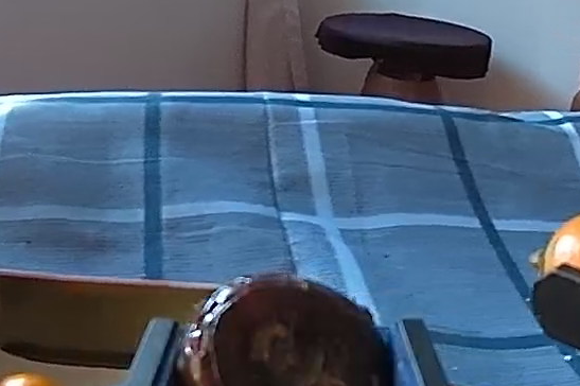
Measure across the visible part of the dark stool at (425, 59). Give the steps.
Real span: about 56.4 cm
Edge pixels: (320, 44), (486, 69)
Span in pixels = sqrt((486 - 320)^2 + (69 - 44)^2) = 168 px
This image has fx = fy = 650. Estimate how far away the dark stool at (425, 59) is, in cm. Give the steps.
Depth = focal length * real span / span in pixels = 650 * 56.4 / 168 = 218.2 cm
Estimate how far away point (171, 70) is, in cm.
205.3
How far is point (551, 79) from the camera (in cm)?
239.4
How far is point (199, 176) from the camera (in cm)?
39.2
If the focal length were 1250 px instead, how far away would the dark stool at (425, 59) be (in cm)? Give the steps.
Depth = focal length * real span / span in pixels = 1250 * 56.4 / 168 = 419.6 cm
